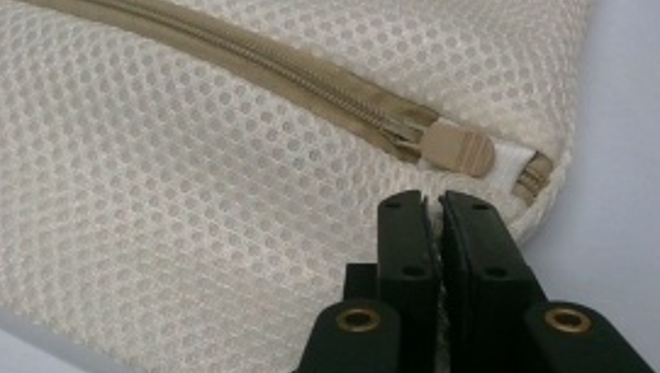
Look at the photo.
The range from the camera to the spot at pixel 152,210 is 5 inches.
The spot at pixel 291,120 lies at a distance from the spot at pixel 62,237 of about 2 inches.
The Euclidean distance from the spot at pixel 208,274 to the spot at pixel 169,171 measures 1 inch.
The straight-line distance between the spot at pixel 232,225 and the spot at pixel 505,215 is 2 inches.
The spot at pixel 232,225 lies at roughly 4 inches from the camera.
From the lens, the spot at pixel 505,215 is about 4 inches away.
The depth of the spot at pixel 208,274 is 4 inches.
